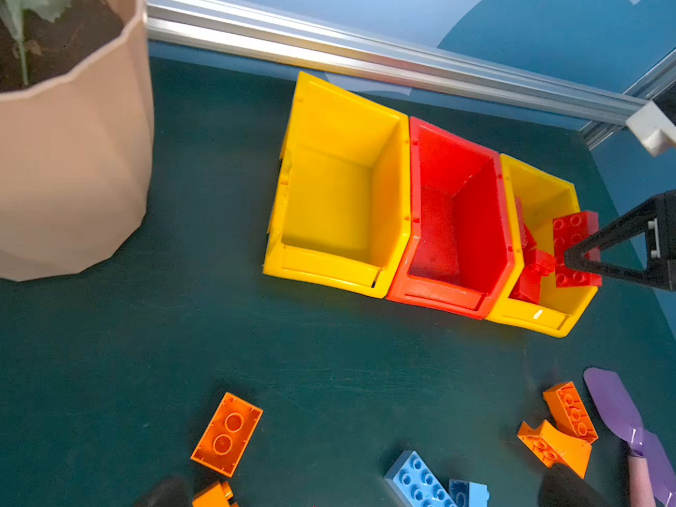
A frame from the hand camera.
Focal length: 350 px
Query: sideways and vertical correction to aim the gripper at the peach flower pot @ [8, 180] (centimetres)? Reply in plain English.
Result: You point straight at the peach flower pot @ [8, 180] after moving 15.3 cm to the left and 5.9 cm up.
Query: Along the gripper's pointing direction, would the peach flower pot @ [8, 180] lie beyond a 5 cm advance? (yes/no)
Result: Yes.
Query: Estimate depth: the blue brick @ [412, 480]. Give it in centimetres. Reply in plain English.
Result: The photo places the blue brick @ [412, 480] at a depth of 30.1 cm.
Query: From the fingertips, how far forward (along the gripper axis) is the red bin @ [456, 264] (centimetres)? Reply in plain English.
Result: Moving straight along its axis, the tool tip reaches the level of the red bin @ [456, 264] after 32.5 cm.
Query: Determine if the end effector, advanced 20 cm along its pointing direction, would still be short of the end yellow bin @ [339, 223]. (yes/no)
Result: Yes.
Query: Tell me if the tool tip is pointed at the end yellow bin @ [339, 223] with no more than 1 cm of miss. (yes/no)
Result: No.
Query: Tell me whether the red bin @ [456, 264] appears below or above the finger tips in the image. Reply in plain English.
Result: In the image, the red bin @ [456, 264] is above the finger tips.
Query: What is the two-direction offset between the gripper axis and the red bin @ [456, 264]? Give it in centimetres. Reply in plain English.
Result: To line the gripper up with the red bin @ [456, 264] in its own frame, it should move 12.7 cm to the right and 7.9 cm down.
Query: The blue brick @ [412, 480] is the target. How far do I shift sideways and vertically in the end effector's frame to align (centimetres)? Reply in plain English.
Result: The alignment correction needed for the blue brick @ [412, 480] in the gripper's frame is 5.1 cm to the right and 18.7 cm down.
